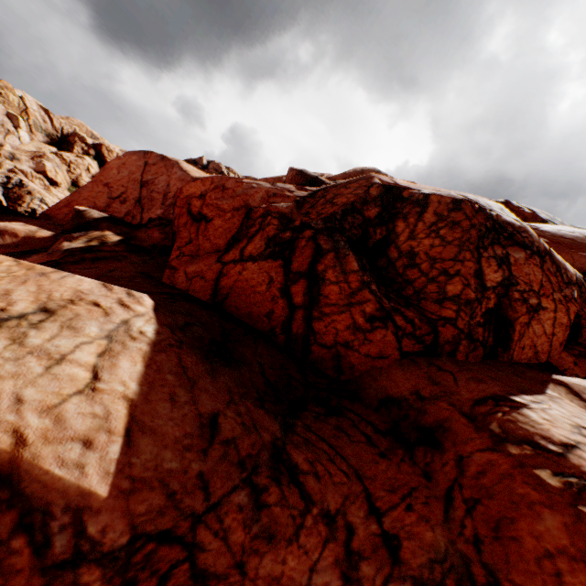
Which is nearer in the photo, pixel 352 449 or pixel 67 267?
pixel 352 449

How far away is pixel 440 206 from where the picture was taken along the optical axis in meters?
10.7

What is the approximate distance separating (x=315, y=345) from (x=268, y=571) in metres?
6.01

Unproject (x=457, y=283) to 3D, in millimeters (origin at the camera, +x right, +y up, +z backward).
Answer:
(5434, 318, -9688)

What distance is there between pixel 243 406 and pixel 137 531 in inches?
101

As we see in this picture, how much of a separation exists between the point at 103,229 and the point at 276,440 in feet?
51.6

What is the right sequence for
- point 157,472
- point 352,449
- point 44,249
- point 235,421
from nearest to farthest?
point 157,472 < point 235,421 < point 352,449 < point 44,249

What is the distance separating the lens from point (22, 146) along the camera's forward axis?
4331cm

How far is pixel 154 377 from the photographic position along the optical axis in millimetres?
5492

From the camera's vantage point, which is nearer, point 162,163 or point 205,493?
point 205,493

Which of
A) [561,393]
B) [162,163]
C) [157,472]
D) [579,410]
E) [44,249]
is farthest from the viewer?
[162,163]

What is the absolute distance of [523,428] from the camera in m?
6.82

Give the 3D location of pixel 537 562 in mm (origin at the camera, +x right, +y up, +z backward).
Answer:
(4258, -4706, -5113)

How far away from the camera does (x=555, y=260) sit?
11219 millimetres

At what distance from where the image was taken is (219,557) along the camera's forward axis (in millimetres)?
4910

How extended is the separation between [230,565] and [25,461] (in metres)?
3.59

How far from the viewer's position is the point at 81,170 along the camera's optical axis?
49.6 m

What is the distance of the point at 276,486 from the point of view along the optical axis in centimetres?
560

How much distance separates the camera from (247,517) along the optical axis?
525cm

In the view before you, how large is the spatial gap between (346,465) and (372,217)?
27.7 ft

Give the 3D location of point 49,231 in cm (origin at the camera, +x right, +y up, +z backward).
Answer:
(-1614, 410, -1945)

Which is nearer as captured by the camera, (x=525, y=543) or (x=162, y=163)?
(x=525, y=543)

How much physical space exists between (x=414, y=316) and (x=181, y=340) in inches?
279
